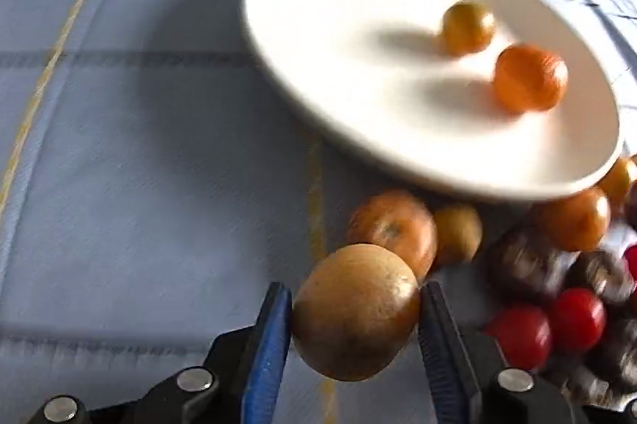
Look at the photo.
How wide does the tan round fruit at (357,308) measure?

I'd put it at 3.1 centimetres.

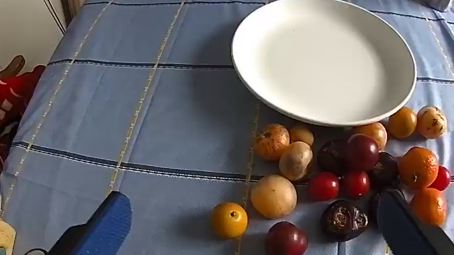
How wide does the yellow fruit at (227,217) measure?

I'd put it at 3.5 centimetres.

